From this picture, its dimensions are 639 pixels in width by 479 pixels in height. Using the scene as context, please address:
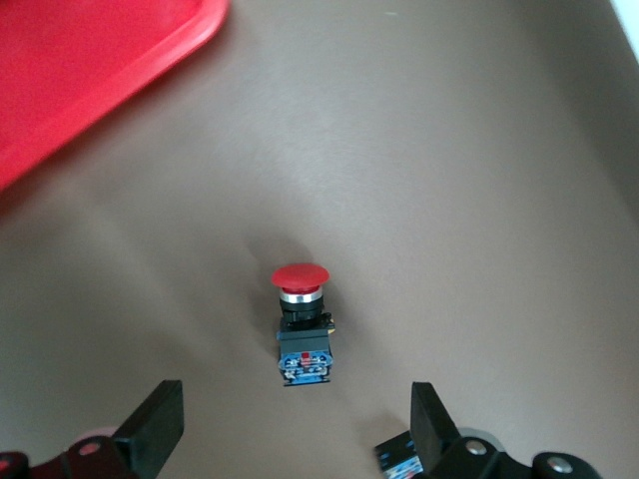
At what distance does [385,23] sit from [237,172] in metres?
0.141

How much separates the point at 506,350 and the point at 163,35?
0.334 m

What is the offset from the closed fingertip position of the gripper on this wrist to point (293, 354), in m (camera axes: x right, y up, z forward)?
(-0.009, -0.012, 0.094)

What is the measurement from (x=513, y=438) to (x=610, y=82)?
0.938ft

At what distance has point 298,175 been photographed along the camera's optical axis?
0.877 ft

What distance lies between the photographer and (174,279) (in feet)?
0.886

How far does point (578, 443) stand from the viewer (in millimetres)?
324

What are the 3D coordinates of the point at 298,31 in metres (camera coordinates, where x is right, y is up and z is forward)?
(-0.016, 0.140, 0.253)

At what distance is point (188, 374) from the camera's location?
0.281 meters

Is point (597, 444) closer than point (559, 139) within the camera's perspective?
No

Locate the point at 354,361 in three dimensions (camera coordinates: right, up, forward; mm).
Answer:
(24, -89, 293)

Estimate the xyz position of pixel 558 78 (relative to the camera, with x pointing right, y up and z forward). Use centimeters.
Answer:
(16.9, 11.8, 27.4)

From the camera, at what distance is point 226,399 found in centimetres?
28.7

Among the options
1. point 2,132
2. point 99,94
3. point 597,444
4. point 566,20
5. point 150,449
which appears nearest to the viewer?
point 150,449

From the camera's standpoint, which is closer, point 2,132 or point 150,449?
point 150,449

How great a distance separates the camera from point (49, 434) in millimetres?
278

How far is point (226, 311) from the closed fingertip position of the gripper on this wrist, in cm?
12.8

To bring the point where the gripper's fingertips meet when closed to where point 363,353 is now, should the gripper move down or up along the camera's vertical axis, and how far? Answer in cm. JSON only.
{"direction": "down", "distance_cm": 2.1}

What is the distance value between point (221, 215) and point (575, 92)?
0.268m

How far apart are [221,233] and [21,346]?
0.160 m

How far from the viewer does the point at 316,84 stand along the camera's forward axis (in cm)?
25.9

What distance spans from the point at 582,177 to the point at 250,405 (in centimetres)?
30.3

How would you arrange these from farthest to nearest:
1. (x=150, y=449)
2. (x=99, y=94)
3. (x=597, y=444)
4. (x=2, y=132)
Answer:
(x=597, y=444)
(x=2, y=132)
(x=99, y=94)
(x=150, y=449)

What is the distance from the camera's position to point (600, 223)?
0.295m

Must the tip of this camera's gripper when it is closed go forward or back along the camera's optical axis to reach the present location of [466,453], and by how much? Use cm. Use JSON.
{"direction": "back", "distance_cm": 6.3}

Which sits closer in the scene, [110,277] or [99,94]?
[99,94]

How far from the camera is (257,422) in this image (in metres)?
0.292
